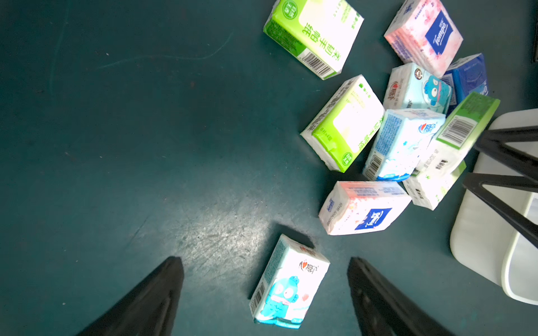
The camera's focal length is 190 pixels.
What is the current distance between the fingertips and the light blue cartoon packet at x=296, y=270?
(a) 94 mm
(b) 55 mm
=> (a) 94 mm
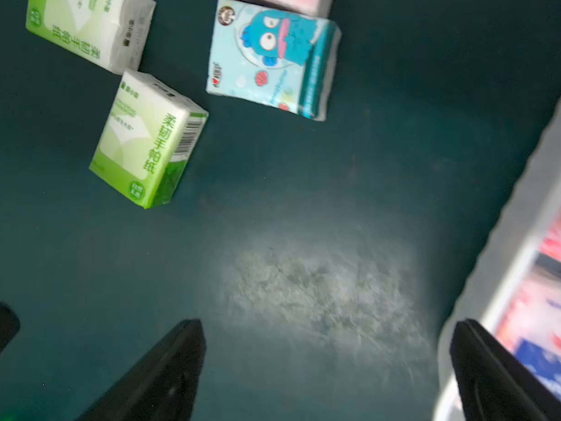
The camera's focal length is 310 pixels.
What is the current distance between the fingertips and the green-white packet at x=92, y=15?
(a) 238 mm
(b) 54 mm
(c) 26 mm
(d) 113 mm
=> (a) 238 mm
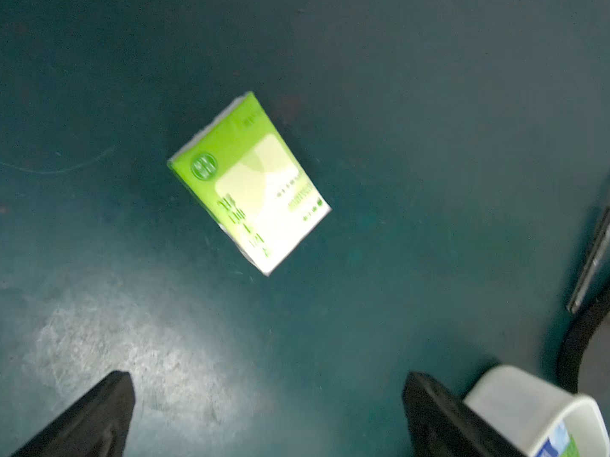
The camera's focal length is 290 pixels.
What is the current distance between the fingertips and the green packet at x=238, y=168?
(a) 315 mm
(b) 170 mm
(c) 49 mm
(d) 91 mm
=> (d) 91 mm
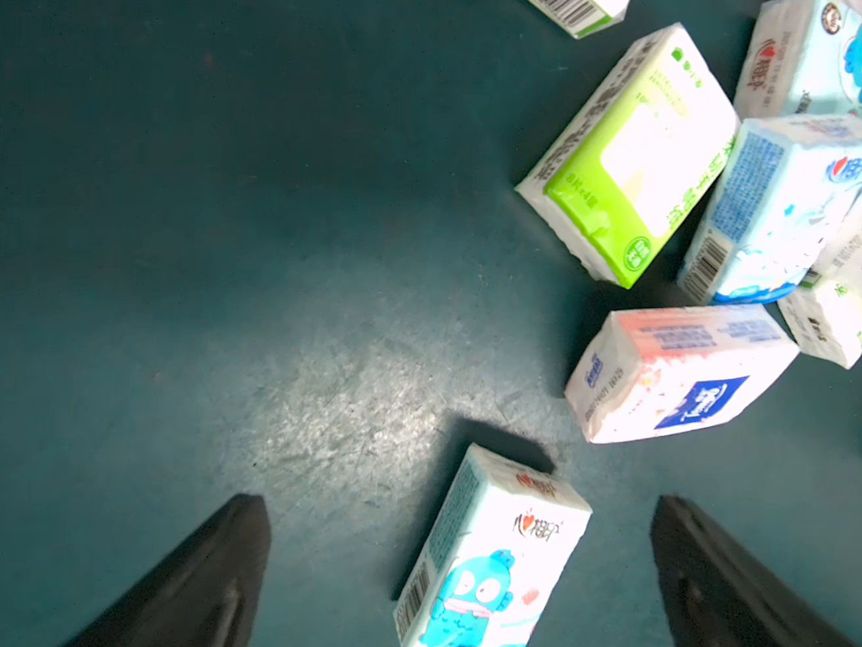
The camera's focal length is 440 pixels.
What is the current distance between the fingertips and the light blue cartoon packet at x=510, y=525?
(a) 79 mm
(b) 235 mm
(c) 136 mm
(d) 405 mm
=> (a) 79 mm
